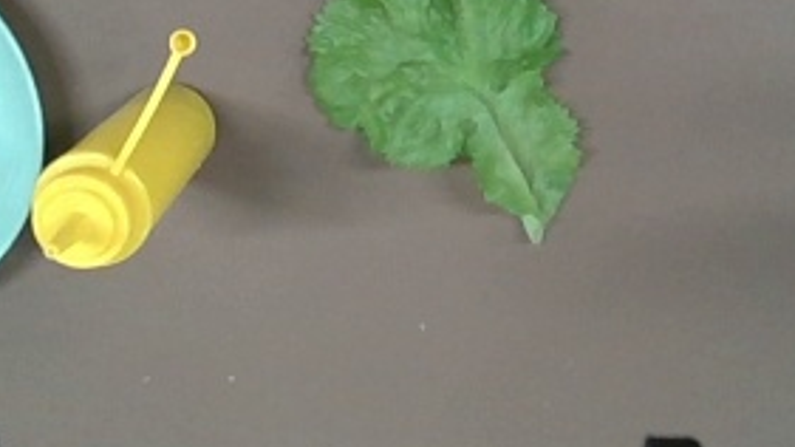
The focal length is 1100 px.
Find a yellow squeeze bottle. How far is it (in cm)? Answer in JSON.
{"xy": [108, 188], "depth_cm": 41.3}
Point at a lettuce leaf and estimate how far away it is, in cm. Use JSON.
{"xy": [431, 43], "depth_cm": 54.2}
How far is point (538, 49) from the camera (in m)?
0.537
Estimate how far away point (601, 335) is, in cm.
57.9
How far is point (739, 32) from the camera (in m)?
0.548
